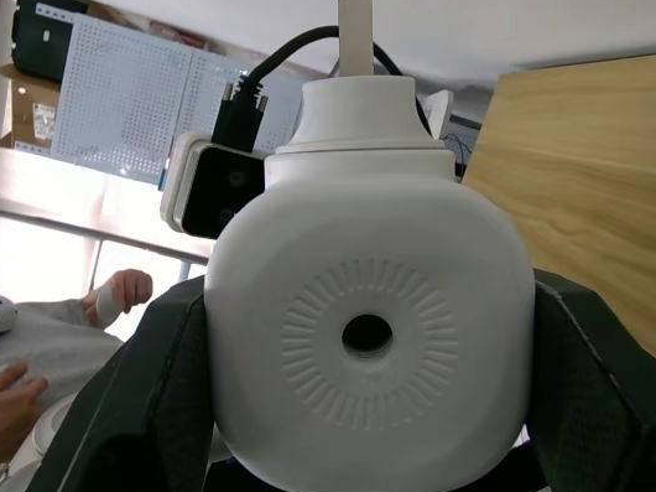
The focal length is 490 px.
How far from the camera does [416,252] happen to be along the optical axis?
0.079 m

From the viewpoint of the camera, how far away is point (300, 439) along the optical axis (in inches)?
3.32

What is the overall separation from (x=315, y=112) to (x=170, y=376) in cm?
5.1

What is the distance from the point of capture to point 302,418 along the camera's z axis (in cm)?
8.4

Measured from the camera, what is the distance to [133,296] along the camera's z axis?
0.944 m

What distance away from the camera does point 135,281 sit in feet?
3.102

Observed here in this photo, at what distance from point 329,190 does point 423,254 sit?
0.018 meters

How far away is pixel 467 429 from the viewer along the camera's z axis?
0.274ft

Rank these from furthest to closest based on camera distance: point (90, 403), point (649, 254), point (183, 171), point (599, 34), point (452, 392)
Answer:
1. point (599, 34)
2. point (649, 254)
3. point (183, 171)
4. point (452, 392)
5. point (90, 403)

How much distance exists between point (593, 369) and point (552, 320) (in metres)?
0.014

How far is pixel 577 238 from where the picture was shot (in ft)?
1.505

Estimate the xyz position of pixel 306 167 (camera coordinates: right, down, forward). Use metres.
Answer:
(-0.004, -0.014, 0.086)

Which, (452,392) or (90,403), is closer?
(90,403)

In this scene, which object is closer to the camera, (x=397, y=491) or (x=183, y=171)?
(x=397, y=491)

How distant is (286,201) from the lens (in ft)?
0.258

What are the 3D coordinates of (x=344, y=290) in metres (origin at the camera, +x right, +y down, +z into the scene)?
(0.003, 0.007, 0.080)

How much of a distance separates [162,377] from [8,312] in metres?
0.944

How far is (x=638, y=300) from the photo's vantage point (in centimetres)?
37.8

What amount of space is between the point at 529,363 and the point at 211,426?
0.056 metres

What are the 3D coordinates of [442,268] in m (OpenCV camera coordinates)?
(0.019, 0.004, 0.079)

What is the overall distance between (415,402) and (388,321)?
0.048 ft

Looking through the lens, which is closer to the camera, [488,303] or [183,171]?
[488,303]

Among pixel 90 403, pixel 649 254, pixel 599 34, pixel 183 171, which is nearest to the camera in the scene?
pixel 90 403
